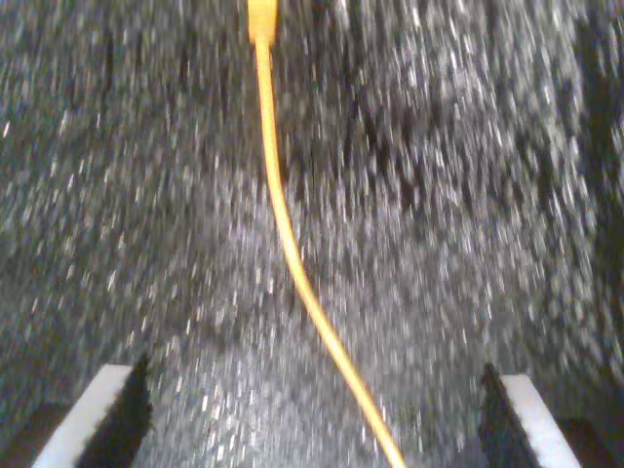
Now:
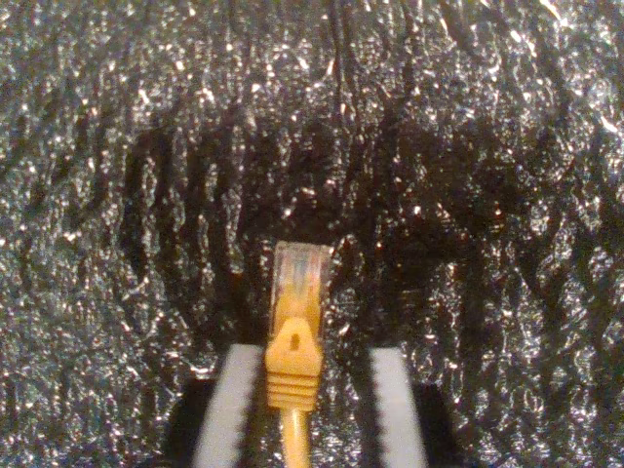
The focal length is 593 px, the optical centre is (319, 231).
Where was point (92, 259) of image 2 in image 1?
out of view
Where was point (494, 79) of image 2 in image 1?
out of view
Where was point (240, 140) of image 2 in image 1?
out of view
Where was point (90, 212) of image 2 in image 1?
out of view
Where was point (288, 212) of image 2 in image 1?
out of view
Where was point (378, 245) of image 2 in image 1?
out of view
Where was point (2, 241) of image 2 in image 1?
out of view
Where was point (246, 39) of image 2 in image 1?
out of view
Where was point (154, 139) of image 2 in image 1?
out of view
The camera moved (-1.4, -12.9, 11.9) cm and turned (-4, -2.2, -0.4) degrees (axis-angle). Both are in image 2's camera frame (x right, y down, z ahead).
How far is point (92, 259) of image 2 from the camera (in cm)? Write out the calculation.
Match in image 1: out of view, so can't triangulate
Depth ≈ 13.1 cm
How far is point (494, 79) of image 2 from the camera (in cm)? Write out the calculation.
Match in image 1: out of view, so can't triangulate
Depth ≈ 12.3 cm
